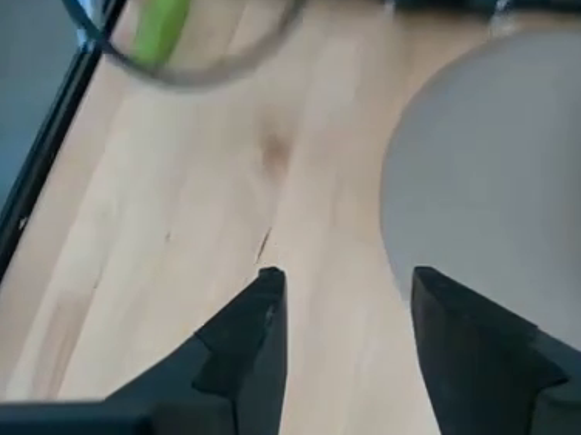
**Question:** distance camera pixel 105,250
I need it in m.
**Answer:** I'd say 0.461 m.

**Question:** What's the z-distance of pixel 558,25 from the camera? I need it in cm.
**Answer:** Depth: 48.0 cm.

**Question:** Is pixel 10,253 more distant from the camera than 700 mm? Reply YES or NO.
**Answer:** NO

